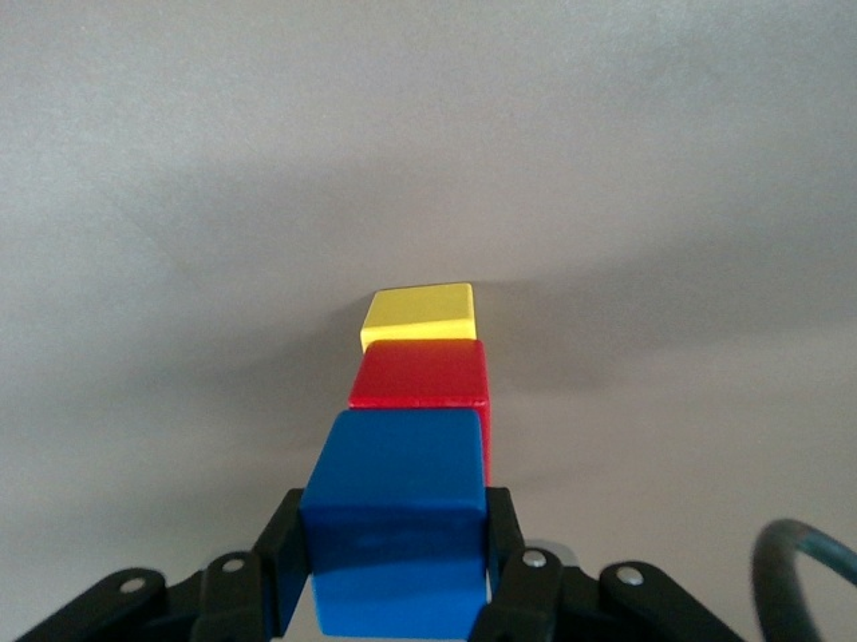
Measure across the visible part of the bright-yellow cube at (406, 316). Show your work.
Real span: about 4.9 cm
Edges: (365, 321), (474, 309)
Apparent span = sqrt((474 - 365)^2 + (321 - 309)^2) = 110 px
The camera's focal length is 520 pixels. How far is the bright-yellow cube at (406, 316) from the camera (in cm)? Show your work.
Depth = focal length * real span / apparent span = 520 * 4.9 / 110 = 23.2 cm
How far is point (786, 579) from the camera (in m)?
0.322
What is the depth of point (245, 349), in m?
0.285
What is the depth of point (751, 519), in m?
0.315
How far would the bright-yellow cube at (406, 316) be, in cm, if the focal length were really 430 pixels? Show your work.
Depth = focal length * real span / apparent span = 430 * 4.9 / 110 = 19.2 cm
